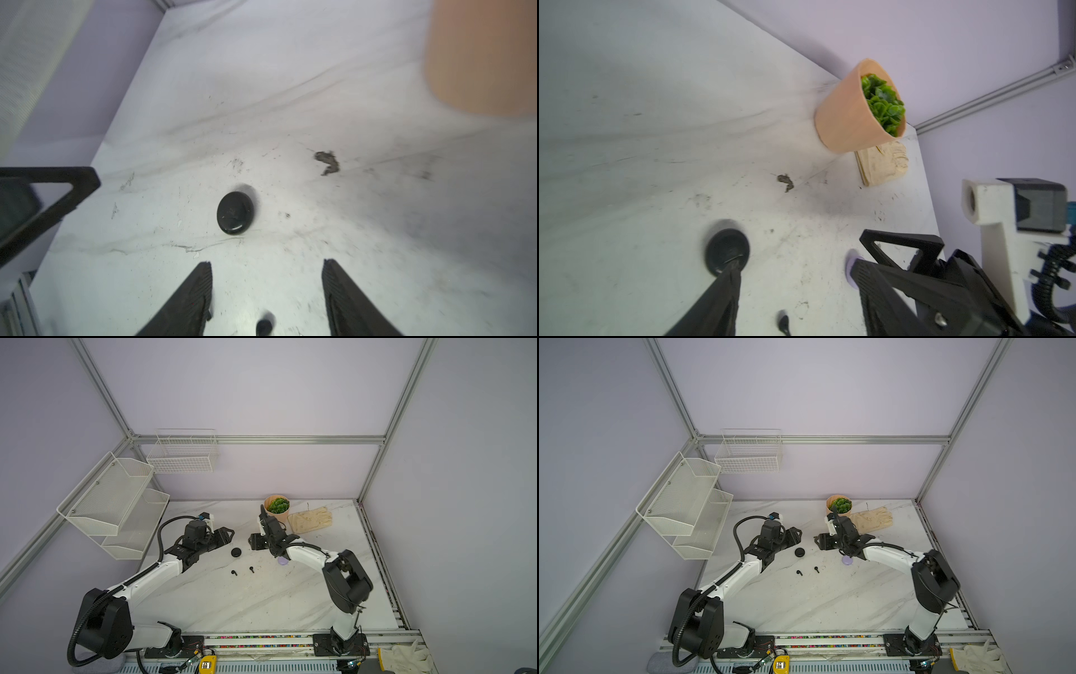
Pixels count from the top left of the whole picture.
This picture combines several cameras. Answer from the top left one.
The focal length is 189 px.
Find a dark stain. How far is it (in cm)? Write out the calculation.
Location: (328, 161)
Edges: (322, 151), (331, 173)
Span in the image = √((331 - 322)² + (173 - 151)²) = 24 px
Physical span ≈ 2.6 cm
Distance from the camera = focal length × physical span / span in the image = 189 × 2.6 / 24 = 20.5 cm
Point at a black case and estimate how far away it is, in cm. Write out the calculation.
Location: (235, 212)
Edges: (216, 212), (254, 212)
Span in the image = 254 - 216 = 38 px
Physical span ≈ 4.9 cm
Distance from the camera = focal length × physical span / span in the image = 189 × 4.9 / 38 = 24.4 cm
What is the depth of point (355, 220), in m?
0.19
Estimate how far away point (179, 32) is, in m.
0.45
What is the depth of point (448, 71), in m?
0.15
